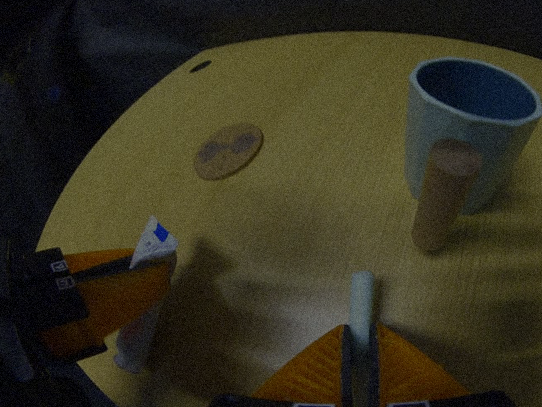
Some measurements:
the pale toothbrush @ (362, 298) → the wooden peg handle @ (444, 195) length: 7.9 centimetres
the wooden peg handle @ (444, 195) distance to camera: 10.0 centimetres
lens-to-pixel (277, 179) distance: 24.4 centimetres
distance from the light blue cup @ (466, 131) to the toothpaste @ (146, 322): 25.4 centimetres
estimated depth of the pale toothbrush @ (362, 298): 13.4 centimetres
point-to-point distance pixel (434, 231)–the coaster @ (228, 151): 22.6 centimetres
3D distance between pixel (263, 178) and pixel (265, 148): 4.5 centimetres
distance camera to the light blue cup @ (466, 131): 10.1 centimetres
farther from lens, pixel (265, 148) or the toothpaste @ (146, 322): pixel (265, 148)
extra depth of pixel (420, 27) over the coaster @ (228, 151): 6.3 centimetres
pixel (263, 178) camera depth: 25.1 centimetres
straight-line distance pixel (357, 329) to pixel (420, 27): 56.3 centimetres
